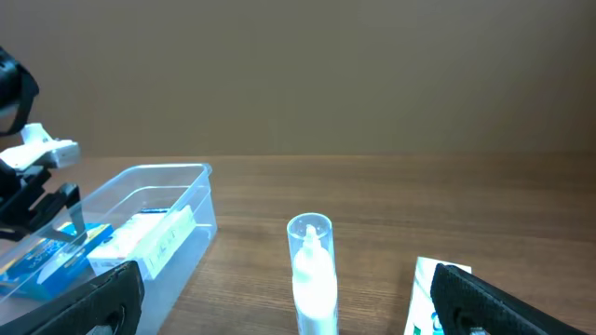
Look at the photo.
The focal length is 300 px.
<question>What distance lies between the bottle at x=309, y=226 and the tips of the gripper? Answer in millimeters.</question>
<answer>approx. 100 millimeters</answer>
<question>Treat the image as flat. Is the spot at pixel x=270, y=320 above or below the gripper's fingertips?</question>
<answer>below</answer>
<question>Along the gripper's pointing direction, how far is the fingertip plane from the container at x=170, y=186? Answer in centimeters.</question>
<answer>approx. 29.7 centimeters</answer>
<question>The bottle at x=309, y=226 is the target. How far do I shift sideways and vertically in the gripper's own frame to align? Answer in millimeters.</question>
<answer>9 millimeters right / 45 millimeters down</answer>
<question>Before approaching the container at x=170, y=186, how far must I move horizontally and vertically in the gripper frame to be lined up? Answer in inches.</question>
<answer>6.9 inches left / 5.1 inches down</answer>
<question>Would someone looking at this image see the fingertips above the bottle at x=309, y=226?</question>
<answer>no</answer>
